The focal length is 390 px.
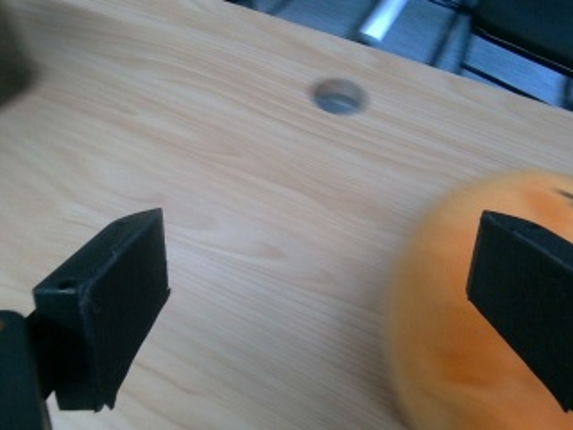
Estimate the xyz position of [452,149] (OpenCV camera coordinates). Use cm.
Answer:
(13.3, -5.2, 31.4)

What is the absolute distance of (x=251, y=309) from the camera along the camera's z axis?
230mm

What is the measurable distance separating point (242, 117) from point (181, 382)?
0.207m

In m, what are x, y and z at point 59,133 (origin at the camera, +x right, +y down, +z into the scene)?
(-0.177, -0.064, 0.299)

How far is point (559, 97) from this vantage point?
4.212 feet

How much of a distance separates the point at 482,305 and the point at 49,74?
15.09 inches

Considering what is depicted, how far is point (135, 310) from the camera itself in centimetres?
7.8

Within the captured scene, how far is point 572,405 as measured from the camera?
2.71 inches

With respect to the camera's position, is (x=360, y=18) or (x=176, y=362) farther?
(x=360, y=18)

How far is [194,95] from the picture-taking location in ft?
1.092

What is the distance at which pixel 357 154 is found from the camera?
12.00 inches

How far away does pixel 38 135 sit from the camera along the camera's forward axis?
0.975 feet

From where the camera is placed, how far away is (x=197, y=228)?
25.9 centimetres

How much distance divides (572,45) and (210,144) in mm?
768

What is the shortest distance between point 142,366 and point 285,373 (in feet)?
0.255

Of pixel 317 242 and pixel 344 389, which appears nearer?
pixel 344 389

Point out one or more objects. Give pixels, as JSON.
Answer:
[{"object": "orange plush toy", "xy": [439, 321]}]

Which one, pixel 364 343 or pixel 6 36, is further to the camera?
pixel 6 36
